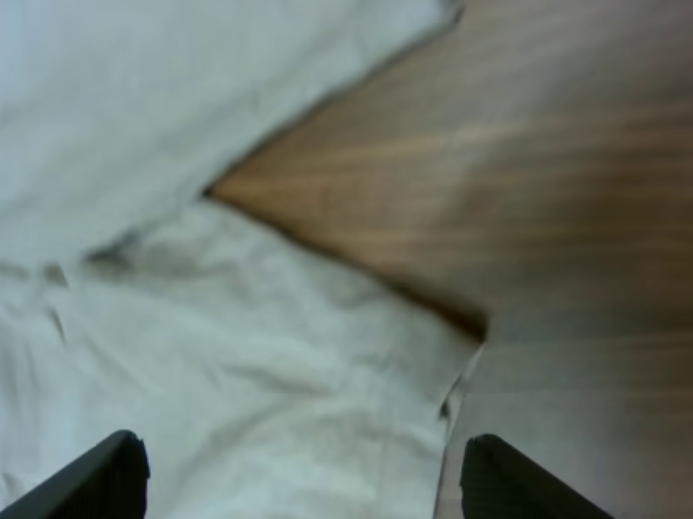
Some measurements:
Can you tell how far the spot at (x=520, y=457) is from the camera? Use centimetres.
8.3
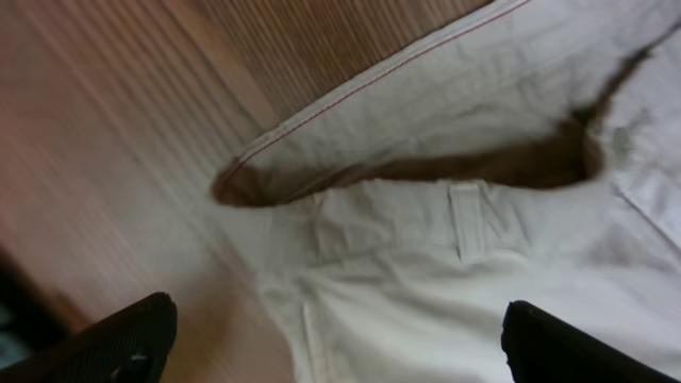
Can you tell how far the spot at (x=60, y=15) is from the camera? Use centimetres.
17.6
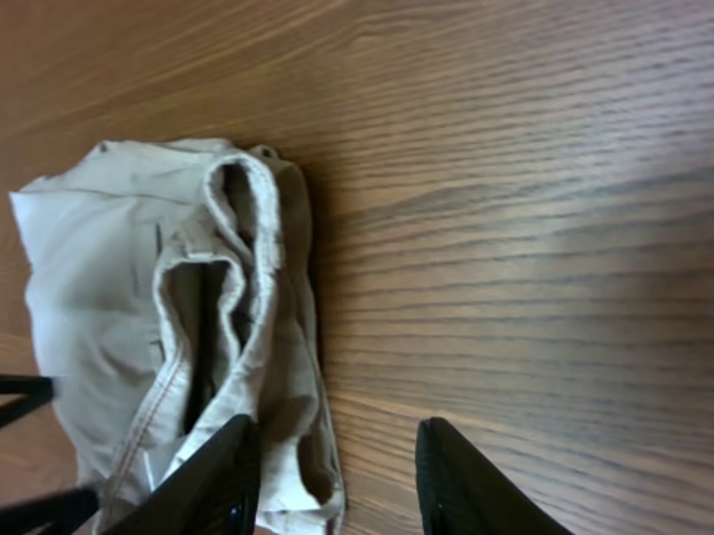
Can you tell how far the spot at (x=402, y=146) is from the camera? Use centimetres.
25.1
